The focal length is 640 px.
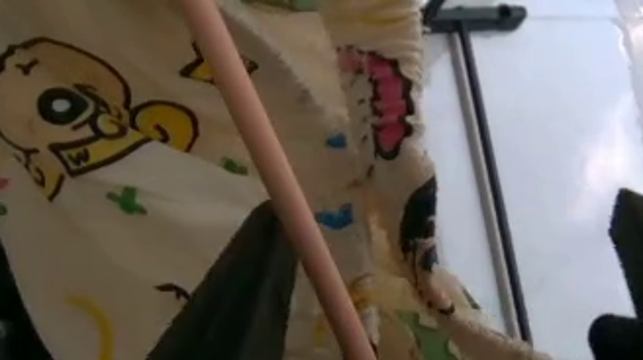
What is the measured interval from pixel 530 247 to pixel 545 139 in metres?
0.17

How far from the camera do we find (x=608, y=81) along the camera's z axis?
0.97 metres

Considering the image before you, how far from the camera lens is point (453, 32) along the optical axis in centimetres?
96.5

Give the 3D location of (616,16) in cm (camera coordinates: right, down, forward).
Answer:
(47.8, -26.7, 99.7)

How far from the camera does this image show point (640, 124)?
3.173 feet

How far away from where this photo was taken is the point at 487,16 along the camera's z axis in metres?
0.95

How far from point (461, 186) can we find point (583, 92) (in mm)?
254

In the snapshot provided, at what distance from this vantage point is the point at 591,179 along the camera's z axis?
94.2 cm

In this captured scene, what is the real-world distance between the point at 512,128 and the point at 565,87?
115 mm

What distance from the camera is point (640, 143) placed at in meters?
0.96

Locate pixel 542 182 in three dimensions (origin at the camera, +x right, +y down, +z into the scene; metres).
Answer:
(0.334, 0.004, 0.934)

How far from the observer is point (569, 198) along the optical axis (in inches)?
36.76

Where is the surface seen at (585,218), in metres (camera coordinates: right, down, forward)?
(0.402, 0.057, 0.929)

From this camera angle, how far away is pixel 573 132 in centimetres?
95.4

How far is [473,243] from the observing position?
0.91m
